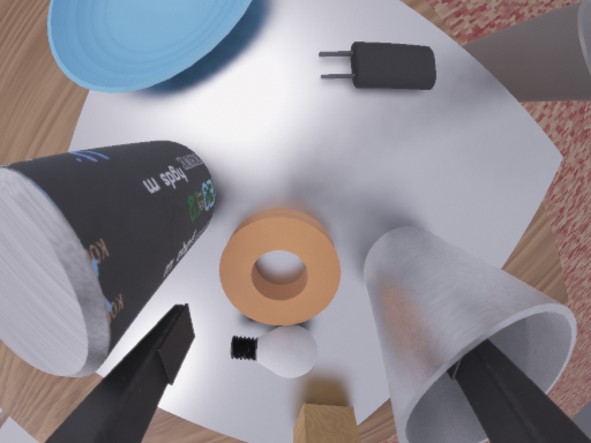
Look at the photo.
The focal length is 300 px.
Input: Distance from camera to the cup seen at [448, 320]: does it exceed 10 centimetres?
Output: No
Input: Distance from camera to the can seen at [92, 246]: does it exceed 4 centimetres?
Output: Yes
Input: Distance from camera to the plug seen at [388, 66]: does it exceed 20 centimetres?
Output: No
